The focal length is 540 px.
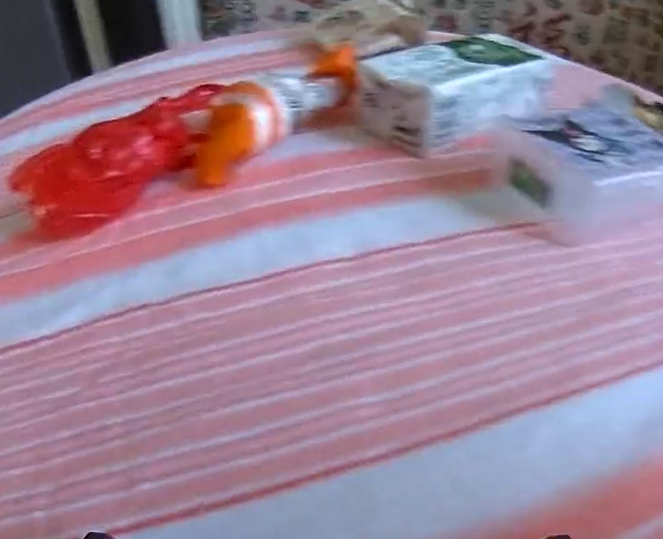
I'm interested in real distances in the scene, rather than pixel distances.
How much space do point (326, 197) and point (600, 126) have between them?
12.8 centimetres

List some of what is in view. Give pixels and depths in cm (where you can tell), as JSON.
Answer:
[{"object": "white-and-green carton", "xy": [453, 95], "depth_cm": 24.3}, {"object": "small blurred clear box", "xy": [541, 186]}, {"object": "pink-and-white striped cloth", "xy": [241, 381], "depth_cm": 15.5}, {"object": "orange-and-white wrapper", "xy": [261, 116], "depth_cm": 23.0}, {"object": "crumpled red wrapper", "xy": [101, 164], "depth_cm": 20.6}]

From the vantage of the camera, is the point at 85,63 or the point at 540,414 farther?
the point at 85,63

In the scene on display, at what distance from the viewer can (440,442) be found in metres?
0.137

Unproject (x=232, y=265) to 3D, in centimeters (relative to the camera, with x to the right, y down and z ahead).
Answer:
(-3.6, -0.2, 19.7)

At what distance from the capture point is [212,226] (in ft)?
0.711

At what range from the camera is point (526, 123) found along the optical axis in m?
0.219

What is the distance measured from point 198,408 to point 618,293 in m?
0.151

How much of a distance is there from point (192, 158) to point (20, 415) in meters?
0.141

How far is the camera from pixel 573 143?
20.7cm

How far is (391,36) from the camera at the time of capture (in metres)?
0.343

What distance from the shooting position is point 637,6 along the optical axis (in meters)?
0.757

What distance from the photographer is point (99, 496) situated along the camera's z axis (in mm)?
126

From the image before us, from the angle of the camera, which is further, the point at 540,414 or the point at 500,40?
the point at 500,40

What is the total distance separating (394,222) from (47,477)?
15.3 cm

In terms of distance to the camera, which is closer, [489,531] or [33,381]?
[489,531]

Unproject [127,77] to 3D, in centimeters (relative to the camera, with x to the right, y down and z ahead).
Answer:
(-15.1, -15.3, 38.2)

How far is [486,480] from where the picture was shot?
12.8 centimetres
